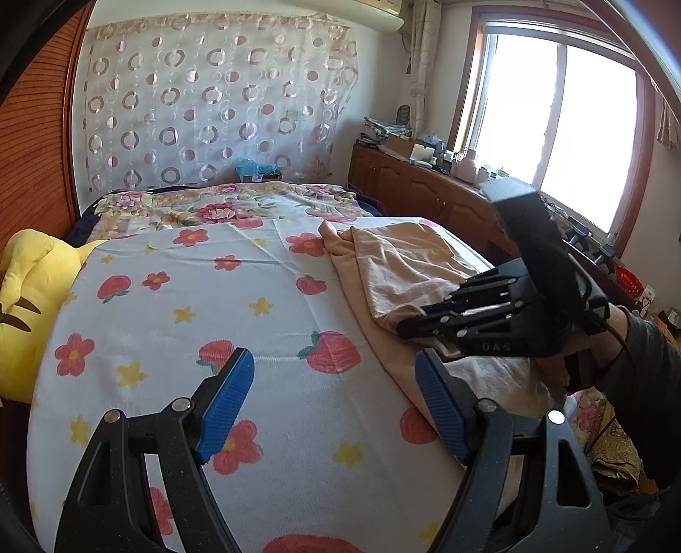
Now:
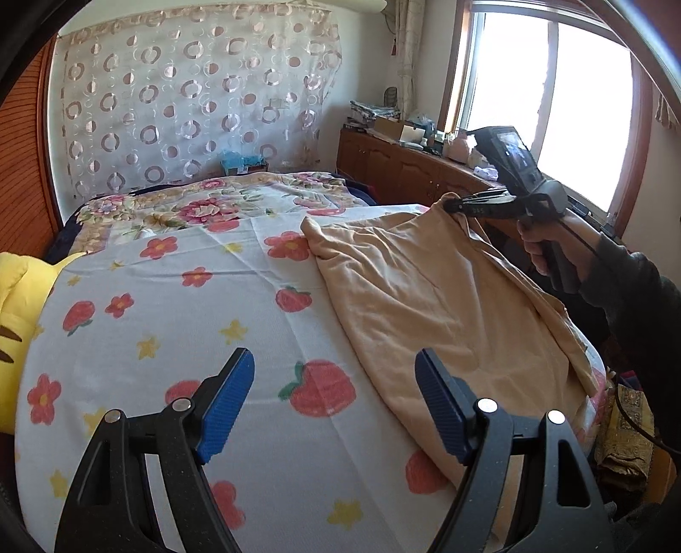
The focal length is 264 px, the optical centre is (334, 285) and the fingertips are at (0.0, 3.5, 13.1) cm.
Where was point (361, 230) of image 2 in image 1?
[371, 236]
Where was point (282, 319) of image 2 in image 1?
[302, 300]
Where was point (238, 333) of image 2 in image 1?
[265, 308]
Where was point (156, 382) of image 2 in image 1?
[192, 342]
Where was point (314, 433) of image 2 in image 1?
[325, 386]
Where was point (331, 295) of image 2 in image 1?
[343, 284]
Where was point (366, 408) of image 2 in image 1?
[369, 370]
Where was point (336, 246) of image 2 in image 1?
[349, 246]
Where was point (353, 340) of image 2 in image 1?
[361, 320]
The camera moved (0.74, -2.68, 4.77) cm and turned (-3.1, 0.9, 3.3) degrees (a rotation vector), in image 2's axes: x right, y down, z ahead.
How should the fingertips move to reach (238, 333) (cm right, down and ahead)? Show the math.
Same point in image 1: (265, 308)
Lens distortion: too large to triangulate
Depth by eye: about 20.2 cm
Right of the camera: about -7.7 cm
Down from the camera: about 3.9 cm
Offset = (right, down, depth) - fingertips = (-7.7, 3.9, 20.2) - (0.0, 3.5, 13.1) = (-7.7, 0.4, 7.1) cm
Between the fingers? no
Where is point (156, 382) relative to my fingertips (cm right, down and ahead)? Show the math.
Same point in image 1: (192, 342)
Lens distortion: too large to triangulate
Depth by eye: about 15.2 cm
Right of the camera: about -13.1 cm
Down from the camera: about 7.1 cm
Offset = (right, down, depth) - fingertips = (-13.1, 7.1, 15.2) - (0.0, 3.5, 13.1) = (-13.1, 3.6, 2.1) cm
Between the fingers? no
